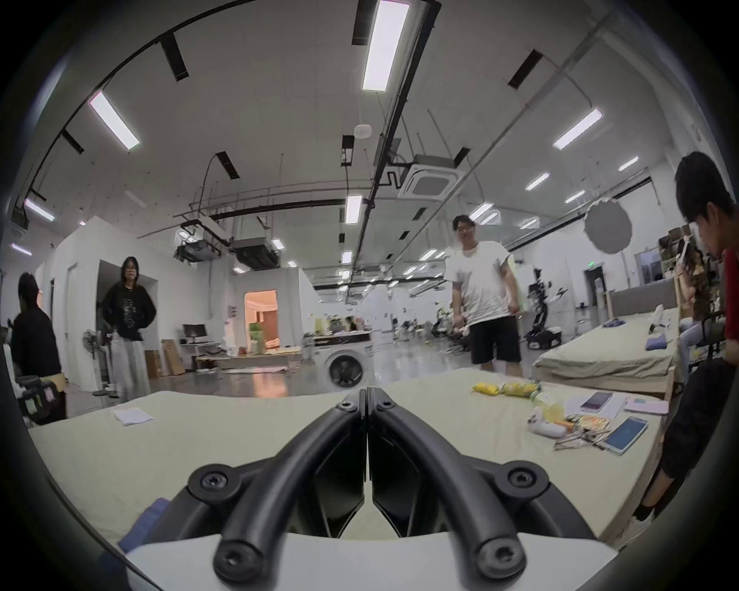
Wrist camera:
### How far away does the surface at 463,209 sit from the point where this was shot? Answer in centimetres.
753.4 centimetres or so.

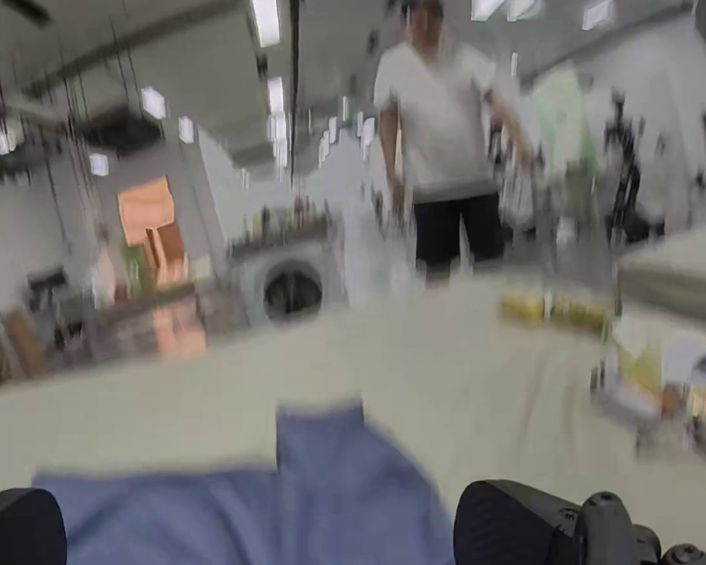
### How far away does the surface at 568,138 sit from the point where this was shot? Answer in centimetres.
453.3 centimetres or so.

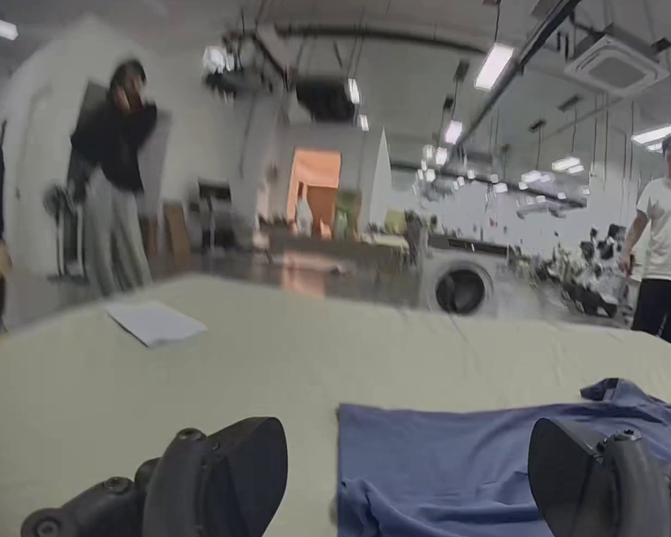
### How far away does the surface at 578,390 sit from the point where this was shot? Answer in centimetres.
44.8 centimetres or so.

